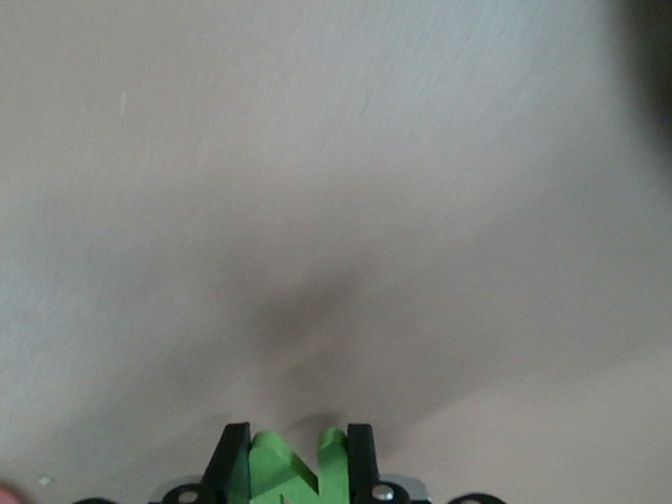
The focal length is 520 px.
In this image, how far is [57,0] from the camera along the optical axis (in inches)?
5.93

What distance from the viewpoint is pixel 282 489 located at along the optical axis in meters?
0.15

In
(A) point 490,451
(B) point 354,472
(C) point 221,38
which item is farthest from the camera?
(A) point 490,451

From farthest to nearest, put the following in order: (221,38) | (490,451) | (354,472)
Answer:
1. (490,451)
2. (221,38)
3. (354,472)

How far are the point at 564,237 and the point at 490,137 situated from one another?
0.04 m

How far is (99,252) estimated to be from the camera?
0.16 meters

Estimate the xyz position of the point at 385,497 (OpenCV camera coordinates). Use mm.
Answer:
(11, 54, 113)

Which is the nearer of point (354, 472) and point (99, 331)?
point (354, 472)

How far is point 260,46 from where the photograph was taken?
0.15 m

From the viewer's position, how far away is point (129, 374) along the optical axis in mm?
171

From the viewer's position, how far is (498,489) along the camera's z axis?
0.18 metres

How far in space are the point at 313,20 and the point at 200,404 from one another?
12.7cm

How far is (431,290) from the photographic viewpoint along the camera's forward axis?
0.17 meters

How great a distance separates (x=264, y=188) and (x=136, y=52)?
55mm

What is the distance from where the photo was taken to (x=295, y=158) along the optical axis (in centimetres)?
16.0

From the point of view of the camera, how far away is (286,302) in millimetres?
168

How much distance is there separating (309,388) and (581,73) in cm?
13.1

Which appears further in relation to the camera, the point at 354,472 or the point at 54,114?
the point at 54,114

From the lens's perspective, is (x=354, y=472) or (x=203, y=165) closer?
(x=354, y=472)

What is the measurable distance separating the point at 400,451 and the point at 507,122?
0.375 feet

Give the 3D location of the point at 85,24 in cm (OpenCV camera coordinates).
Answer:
(-7.4, -6.7, 15.2)

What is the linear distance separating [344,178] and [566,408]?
0.11 metres

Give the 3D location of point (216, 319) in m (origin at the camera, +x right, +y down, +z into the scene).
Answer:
(-0.039, 0.022, 0.168)
